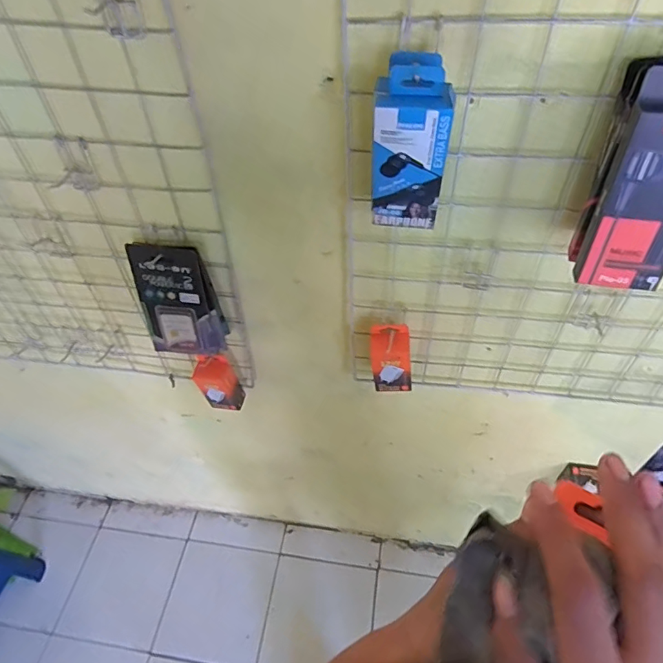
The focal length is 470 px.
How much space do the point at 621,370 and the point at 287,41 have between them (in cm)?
61.5

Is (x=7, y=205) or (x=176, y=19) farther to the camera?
(x=7, y=205)

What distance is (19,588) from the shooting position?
1368mm

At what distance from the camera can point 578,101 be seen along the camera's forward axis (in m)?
0.425

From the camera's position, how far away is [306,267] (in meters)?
0.641

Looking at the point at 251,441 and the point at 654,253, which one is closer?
the point at 654,253

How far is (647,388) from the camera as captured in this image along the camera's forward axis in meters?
0.695

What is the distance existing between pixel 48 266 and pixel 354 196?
18.69 inches

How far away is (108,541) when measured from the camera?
1.459 m

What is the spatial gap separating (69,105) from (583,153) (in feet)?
1.732

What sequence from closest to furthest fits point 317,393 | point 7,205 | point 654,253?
point 654,253
point 7,205
point 317,393

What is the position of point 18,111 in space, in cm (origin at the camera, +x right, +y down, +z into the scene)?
(-34.6, -24.3, 52.1)

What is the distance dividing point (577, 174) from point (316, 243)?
0.298 metres

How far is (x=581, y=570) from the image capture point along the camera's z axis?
7.88 inches

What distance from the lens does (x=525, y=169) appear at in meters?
0.475

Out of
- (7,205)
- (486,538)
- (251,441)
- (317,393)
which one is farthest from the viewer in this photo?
(251,441)

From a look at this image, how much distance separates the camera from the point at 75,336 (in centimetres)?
82.5

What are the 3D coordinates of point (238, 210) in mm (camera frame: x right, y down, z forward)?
(-115, -150, 584)

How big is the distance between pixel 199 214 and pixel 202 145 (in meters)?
0.095

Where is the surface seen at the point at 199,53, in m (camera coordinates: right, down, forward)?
(-0.126, -0.265, 0.450)

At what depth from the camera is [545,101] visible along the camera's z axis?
428 millimetres

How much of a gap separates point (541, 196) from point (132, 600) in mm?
1485

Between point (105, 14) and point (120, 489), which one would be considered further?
point (120, 489)
